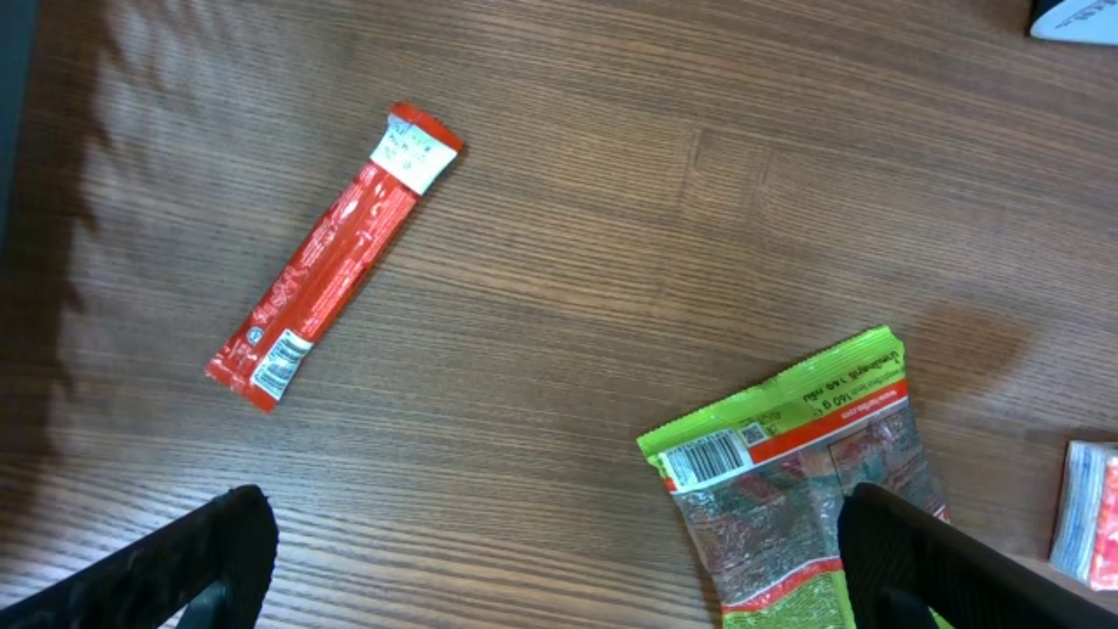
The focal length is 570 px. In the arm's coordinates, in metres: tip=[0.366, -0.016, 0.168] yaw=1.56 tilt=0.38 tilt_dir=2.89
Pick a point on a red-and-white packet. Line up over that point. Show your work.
Red-and-white packet: pixel (254, 366)
Spot straight below the gripper: (522, 353)
Gap right in the picture ~ -0.121 m
Gap up in the picture ~ -0.004 m
Picture right, in the arm's axes = (cos(yaw), sin(yaw)) = (cos(1.56), sin(1.56)) = (0.011, 1.000)
Picture up, in the arm's axes = (-sin(yaw), cos(yaw)) = (-1.000, 0.011)
Move = gap right * picture right + gap up * picture up = -0.121 * (0.011, 1.000) + (-0.004) * (-1.000, 0.011) = (0.003, -0.121) m
Target = tip + move = (0.366, -0.016) + (0.003, -0.121) = (0.369, -0.137) m
Distance to move = sqrt(0.003**2 + (-0.121)**2) = 0.121 m
Lined up before the move (within 0.02 m)? 0.121 >= 0.02, so no
